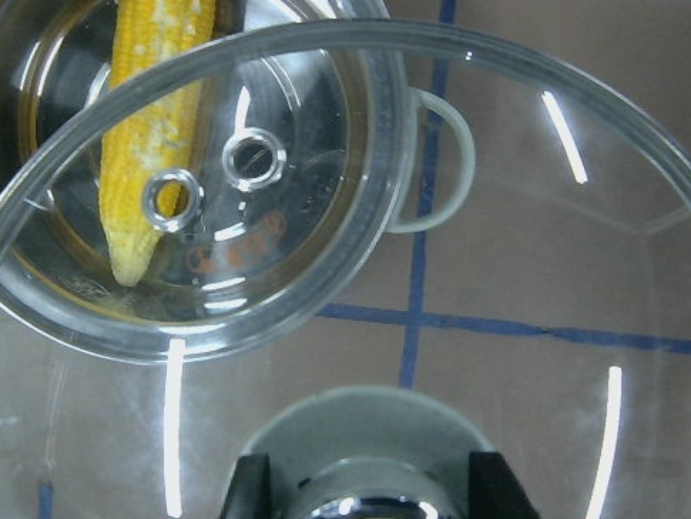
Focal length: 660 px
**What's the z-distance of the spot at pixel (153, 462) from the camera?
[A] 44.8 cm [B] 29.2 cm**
[A]

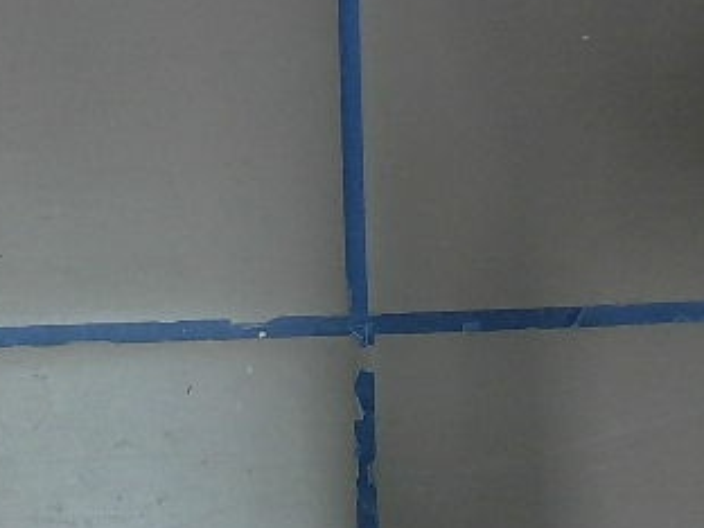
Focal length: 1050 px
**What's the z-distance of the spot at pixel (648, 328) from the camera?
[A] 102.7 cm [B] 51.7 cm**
[B]

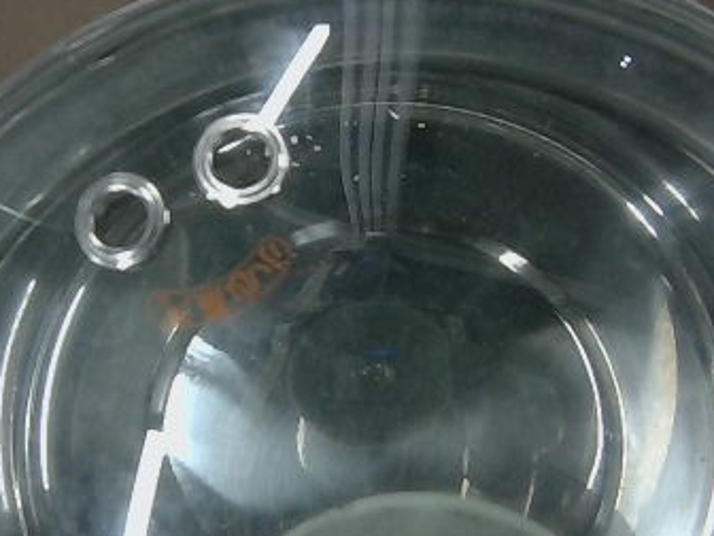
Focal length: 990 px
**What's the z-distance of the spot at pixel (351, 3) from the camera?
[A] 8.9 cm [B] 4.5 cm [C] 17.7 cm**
[C]

